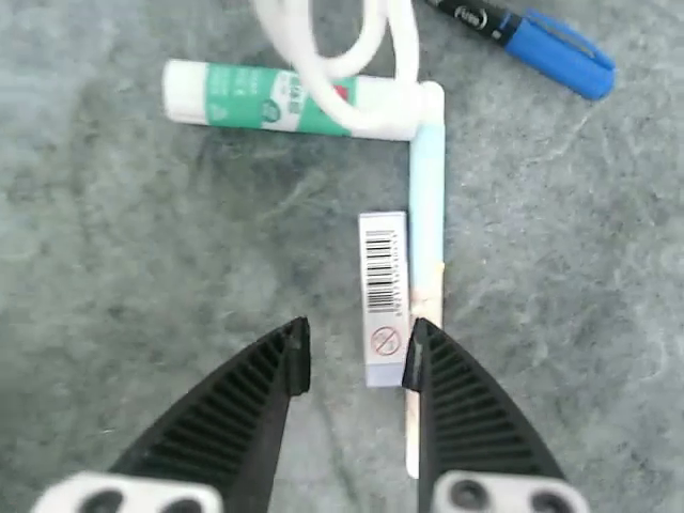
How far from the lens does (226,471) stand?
82mm

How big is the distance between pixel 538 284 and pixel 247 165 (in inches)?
4.67

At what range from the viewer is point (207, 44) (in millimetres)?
175

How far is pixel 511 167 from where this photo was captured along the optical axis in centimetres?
18.1

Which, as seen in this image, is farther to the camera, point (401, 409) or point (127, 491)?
point (401, 409)

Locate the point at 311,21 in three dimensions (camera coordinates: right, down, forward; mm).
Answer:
(-15, -86, 177)

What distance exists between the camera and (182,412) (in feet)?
0.30

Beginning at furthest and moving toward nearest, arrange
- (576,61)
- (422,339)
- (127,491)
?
(576,61) > (422,339) > (127,491)

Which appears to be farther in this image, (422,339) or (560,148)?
(560,148)

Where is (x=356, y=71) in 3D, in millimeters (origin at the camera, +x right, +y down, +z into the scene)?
(2, -58, 150)

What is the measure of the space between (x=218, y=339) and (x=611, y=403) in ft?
0.51

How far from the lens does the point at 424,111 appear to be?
0.551ft

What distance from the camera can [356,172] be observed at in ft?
0.59

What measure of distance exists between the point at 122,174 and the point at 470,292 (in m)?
0.14

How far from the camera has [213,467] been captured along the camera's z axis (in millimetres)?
82

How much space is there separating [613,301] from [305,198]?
12.5cm

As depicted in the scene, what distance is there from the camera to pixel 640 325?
0.617ft

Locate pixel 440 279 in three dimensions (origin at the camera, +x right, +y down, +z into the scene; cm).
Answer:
(3.3, 0.8, 17.5)

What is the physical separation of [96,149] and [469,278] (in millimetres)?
144

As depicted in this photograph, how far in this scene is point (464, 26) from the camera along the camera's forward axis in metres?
0.18

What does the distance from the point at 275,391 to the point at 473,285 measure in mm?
100

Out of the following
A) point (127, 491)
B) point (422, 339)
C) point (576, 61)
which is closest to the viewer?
point (127, 491)
